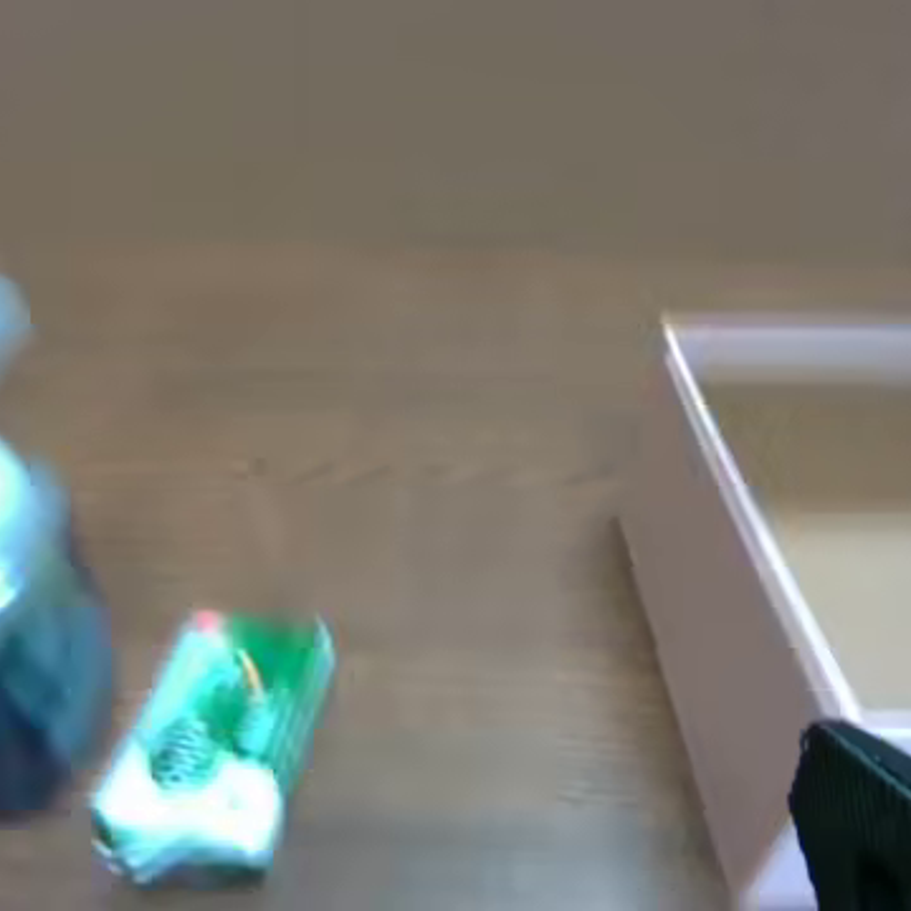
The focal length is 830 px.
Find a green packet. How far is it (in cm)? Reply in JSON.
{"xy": [188, 798], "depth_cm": 25.6}
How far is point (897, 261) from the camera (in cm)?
61.3
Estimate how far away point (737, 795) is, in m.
0.254
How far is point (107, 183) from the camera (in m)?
0.597
